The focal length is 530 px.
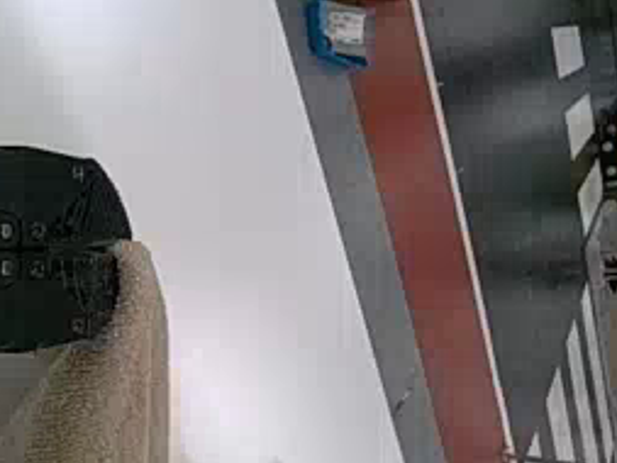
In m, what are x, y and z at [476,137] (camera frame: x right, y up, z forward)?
(1.106, 0.617, 3.494)

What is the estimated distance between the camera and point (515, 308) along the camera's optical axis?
3825mm

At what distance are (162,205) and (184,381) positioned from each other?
0.455 feet

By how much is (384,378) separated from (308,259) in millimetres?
1791

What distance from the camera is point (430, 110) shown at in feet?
9.562

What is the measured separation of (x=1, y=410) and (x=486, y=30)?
4178 mm

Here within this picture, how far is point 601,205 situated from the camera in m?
7.396

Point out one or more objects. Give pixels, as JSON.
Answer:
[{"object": "towel", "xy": [108, 447]}]

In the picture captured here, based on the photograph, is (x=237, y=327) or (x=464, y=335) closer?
(x=237, y=327)

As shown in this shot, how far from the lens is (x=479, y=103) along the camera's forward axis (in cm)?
359.3

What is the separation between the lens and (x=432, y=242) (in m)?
2.757

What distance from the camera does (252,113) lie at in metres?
0.504

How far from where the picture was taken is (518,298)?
388.7 cm

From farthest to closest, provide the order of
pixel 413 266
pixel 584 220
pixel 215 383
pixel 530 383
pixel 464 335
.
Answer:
1. pixel 584 220
2. pixel 530 383
3. pixel 464 335
4. pixel 413 266
5. pixel 215 383

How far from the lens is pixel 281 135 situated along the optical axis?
53.4 cm

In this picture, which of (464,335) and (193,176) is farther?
(464,335)

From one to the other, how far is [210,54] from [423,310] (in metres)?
2.275

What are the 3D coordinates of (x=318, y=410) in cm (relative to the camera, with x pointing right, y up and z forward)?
(1.0, -18.2, 53.1)
